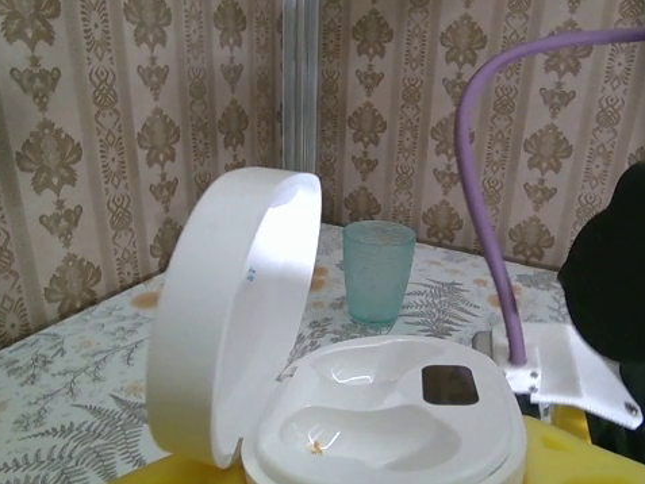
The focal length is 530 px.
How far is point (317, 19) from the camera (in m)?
0.81
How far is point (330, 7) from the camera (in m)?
0.80
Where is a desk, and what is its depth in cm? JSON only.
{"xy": [53, 395], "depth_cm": 42.5}
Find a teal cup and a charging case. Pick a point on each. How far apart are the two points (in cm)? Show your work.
Teal cup: pixel (379, 273), depth ≈ 53.3 cm
Charging case: pixel (376, 436), depth ≈ 6.7 cm
Gap in the image plane ≈ 0.8 cm
Depth gap = 53.3 - 6.7 = 46.6 cm
Total distance = sqrt(gap in the image plane^2 + depth gap^2) = sqrt(0.8^2 + 46.6^2) = 46.6 cm
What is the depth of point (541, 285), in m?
0.69
